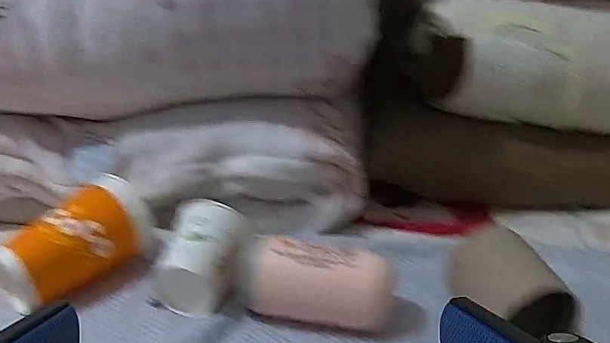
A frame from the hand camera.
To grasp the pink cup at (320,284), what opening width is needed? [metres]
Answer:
My estimate is 0.062 m.
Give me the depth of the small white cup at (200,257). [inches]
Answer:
17.1 in.
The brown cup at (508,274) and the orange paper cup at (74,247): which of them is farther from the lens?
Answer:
The orange paper cup, by depth.
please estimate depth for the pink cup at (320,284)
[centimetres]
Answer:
40.6 cm or so.
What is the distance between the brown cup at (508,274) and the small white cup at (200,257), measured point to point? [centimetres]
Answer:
I get 23.2 cm.
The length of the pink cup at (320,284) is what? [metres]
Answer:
Roughly 0.114 m.
